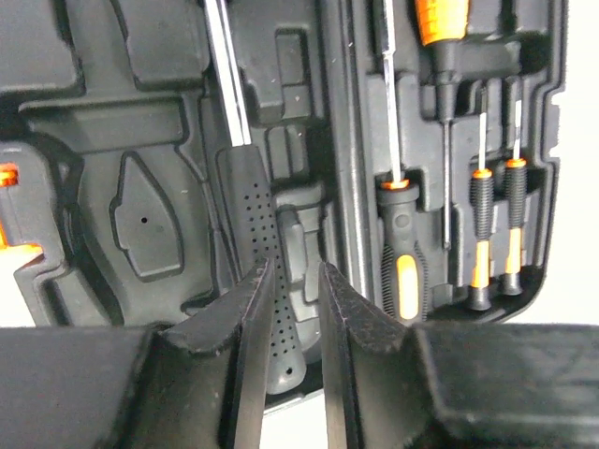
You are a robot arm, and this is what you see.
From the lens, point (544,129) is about 23cm away.
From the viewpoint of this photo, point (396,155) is 20cm away.
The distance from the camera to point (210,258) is 19cm.
